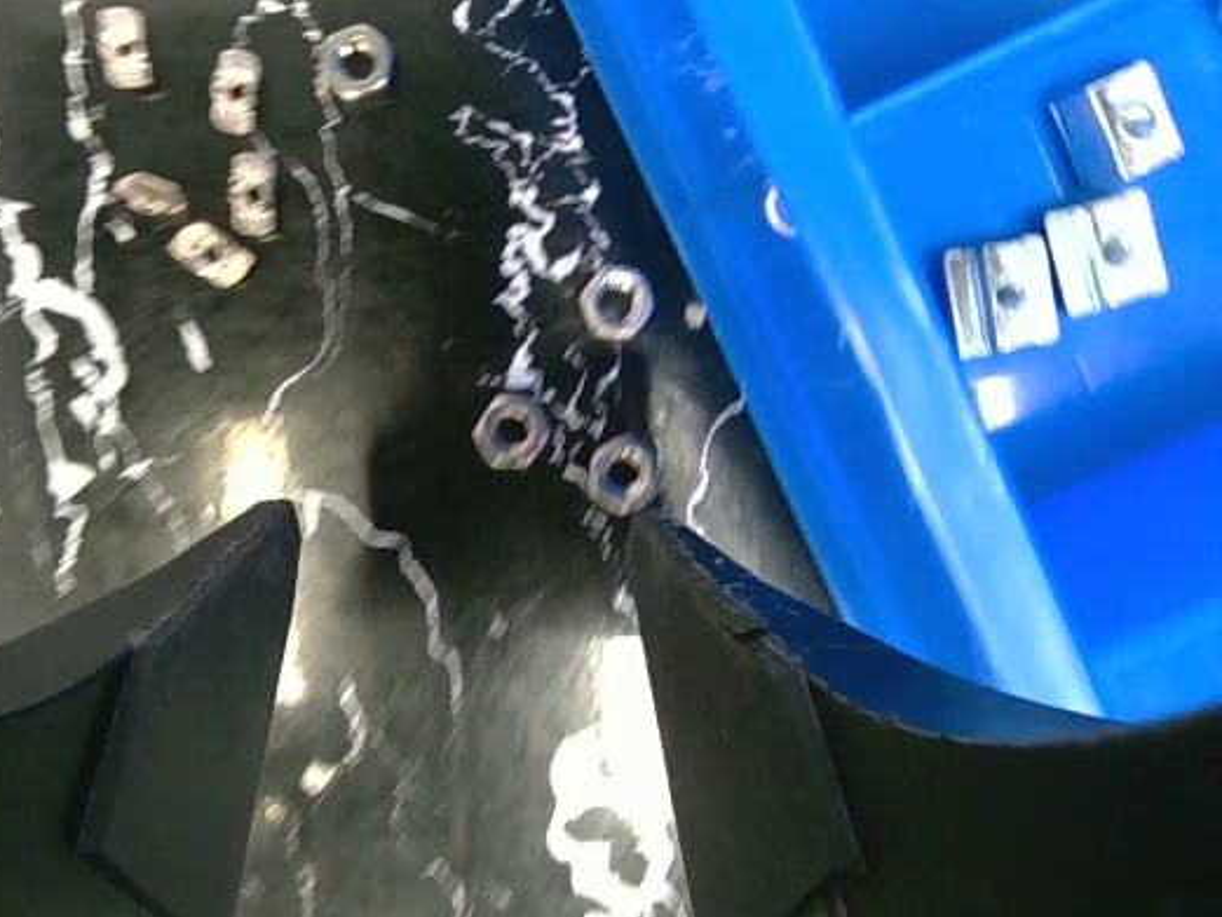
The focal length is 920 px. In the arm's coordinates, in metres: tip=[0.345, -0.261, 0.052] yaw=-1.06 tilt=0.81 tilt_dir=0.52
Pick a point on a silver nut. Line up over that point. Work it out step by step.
Silver nut: at (510, 435)
Where the gripper would land: (467, 501)
Gap right in the picture ~ 0.009 m
Gap up in the picture ~ 0.013 m
Picture right, in the arm's axes = (cos(yaw), sin(yaw)) = (cos(-1.06), sin(-1.06)) = (0.489, -0.872)
Picture up, in the arm's axes = (-sin(yaw), cos(yaw)) = (0.872, 0.489)
Move = gap right * picture right + gap up * picture up = 0.009 * (0.489, -0.872) + 0.013 * (0.872, 0.489) = (0.016, -0.001) m
Target = tip + move = (0.345, -0.261) + (0.016, -0.001) = (0.361, -0.262) m
Length of the move = sqrt(0.016**2 + (-0.001)**2) = 0.016 m
Already lined up (within 0.02 m)? 0.016 < 0.02, so yes
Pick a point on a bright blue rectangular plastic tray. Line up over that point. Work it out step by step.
Bright blue rectangular plastic tray: at (850, 29)
Where the gripper would land: (467, 501)
Gap right in the picture ~ 0.073 m
Gap up in the picture ~ 0.093 m
Picture right, in the arm's axes = (cos(yaw), sin(yaw)) = (cos(-1.06), sin(-1.06)) = (0.489, -0.872)
Picture up, in the arm's axes = (-sin(yaw), cos(yaw)) = (0.872, 0.489)
Move = gap right * picture right + gap up * picture up = 0.073 * (0.489, -0.872) + 0.093 * (0.872, 0.489) = (0.117, -0.018) m
Target = tip + move = (0.345, -0.261) + (0.117, -0.018) = (0.462, -0.279) m
Length of the move = sqrt(0.117**2 + (-0.018)**2) = 0.118 m
Already lined up (within 0.02 m)? 0.118 >= 0.02, so no
